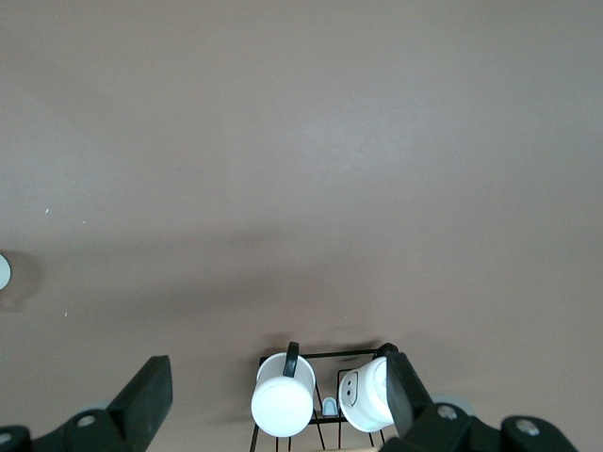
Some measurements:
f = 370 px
> what's the real distance pixel [382, 330] to pixel [268, 370]
A) 35 cm B) 22 cm C) 56 cm
B
> Tell me the distance between pixel [554, 310] and pixel [216, 389].
A) 61 cm B) 113 cm
A
> Is pixel [268, 370] more remote from the camera than pixel [202, 275]?
A) No B) Yes
A
> What distance separates pixel [216, 389] from the camera?
A) 131 cm B) 65 cm
B
> What's the distance to pixel [341, 19] from the camera position?
A) 104 cm B) 190 cm C) 57 cm D) 345 cm
C
> What's the depth to pixel [16, 296]?
A) 237 cm B) 122 cm C) 459 cm D) 63 cm
D
> In this picture, how far from the camera is pixel [554, 310]?
A) 63 cm B) 34 cm
A
